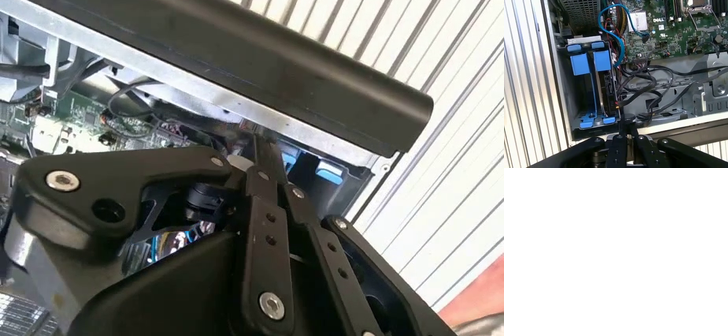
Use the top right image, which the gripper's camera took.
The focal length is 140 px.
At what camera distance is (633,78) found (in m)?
0.337

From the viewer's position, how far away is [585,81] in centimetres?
32.8

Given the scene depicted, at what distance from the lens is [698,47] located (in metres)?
0.347

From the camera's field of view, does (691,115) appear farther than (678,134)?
Yes

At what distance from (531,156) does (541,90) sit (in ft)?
0.523

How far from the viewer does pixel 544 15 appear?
0.163 metres

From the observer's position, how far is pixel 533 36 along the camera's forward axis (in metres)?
0.321

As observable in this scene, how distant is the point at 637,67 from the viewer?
0.325m

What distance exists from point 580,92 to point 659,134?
0.195 m

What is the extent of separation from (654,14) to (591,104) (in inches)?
10.34

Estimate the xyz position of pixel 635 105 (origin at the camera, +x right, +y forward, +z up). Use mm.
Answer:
(37, 254, -35)

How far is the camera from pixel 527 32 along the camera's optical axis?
12.53 inches

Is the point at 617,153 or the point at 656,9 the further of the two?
the point at 656,9

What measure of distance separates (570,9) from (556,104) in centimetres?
22.0

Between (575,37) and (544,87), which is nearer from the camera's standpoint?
(575,37)

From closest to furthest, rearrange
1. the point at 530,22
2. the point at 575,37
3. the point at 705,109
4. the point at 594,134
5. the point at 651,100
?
the point at 594,134, the point at 705,109, the point at 575,37, the point at 651,100, the point at 530,22

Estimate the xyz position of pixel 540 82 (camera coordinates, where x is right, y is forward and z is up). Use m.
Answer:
(-0.180, 0.327, 0.008)

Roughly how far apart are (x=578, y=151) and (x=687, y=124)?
16.4cm

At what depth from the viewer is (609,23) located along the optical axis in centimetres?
26.8

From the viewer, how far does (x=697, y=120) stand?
0.643ft

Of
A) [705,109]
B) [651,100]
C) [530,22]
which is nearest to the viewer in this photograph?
[705,109]

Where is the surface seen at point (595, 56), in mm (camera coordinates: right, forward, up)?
(-27, 185, 40)

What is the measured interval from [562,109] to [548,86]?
0.602ft
